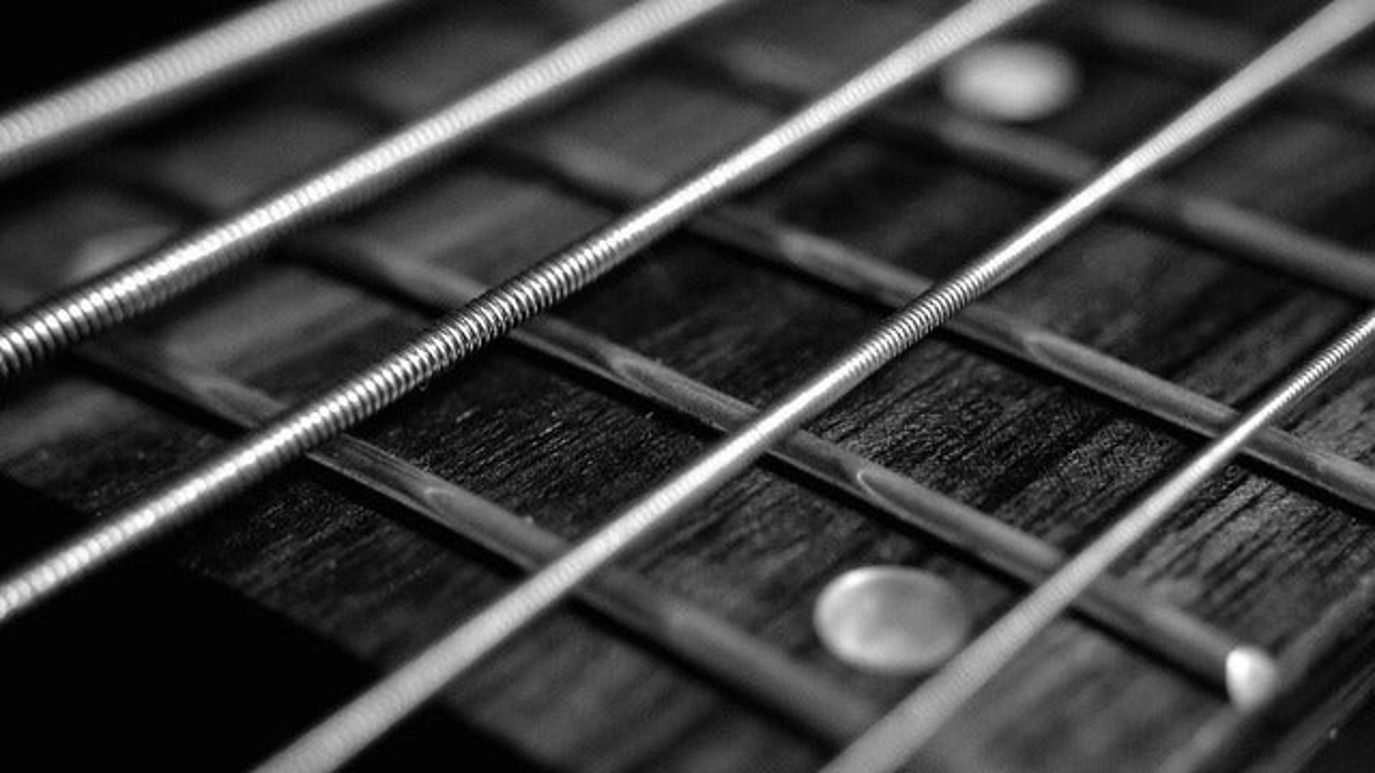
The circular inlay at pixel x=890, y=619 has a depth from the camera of 11.0 cm.
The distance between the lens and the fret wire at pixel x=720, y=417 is 11.8 cm.
